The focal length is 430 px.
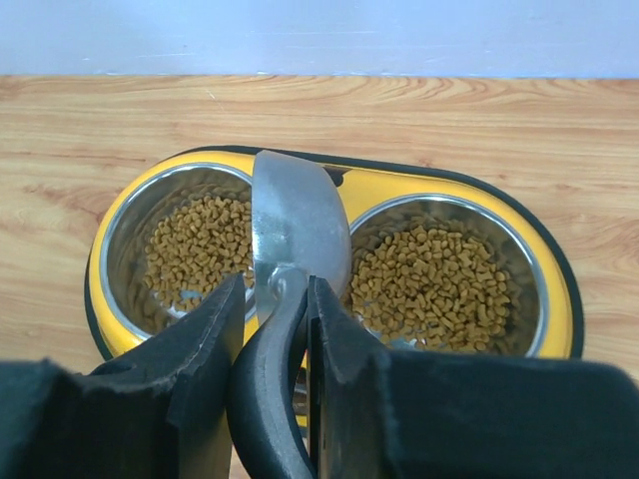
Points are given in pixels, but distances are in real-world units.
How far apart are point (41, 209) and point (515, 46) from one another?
431 mm

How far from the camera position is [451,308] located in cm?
30.3

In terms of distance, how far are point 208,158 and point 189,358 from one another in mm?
273

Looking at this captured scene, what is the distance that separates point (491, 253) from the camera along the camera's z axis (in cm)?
30.3

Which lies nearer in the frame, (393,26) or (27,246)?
(393,26)

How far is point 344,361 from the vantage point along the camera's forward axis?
0.08 meters

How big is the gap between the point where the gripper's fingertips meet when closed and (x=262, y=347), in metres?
0.04

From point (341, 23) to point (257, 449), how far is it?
333 mm

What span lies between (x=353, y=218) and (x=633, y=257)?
0.675 feet

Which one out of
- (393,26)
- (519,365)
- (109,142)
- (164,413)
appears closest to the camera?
(519,365)

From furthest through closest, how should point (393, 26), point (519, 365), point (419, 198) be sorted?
1. point (393, 26)
2. point (419, 198)
3. point (519, 365)

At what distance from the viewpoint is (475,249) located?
0.31m

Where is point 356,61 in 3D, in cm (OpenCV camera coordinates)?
(3.2, -15.6, 37.6)

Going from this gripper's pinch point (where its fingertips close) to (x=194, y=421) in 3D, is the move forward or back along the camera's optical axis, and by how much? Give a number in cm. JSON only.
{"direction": "back", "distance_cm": 7.2}

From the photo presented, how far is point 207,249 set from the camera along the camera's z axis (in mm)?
331

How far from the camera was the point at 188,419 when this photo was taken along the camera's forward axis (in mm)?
72

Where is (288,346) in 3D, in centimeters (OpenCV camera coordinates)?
(-0.8, 2.7, 10.7)

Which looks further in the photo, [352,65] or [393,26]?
[352,65]

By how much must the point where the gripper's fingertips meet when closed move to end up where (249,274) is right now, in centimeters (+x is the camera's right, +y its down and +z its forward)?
(-3.6, 1.0, 17.7)

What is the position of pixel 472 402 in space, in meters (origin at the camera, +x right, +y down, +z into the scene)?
(0.011, 0.012, 0.033)

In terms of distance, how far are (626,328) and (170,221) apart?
0.34 m

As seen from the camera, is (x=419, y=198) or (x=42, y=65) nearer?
(x=419, y=198)

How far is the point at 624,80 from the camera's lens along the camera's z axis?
37.0 centimetres

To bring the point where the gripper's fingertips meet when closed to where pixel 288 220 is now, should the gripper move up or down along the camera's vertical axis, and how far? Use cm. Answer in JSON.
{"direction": "up", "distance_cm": 2.5}

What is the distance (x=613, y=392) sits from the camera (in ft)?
0.11

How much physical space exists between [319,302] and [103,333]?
0.27 metres

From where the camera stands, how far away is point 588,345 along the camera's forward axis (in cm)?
30.8
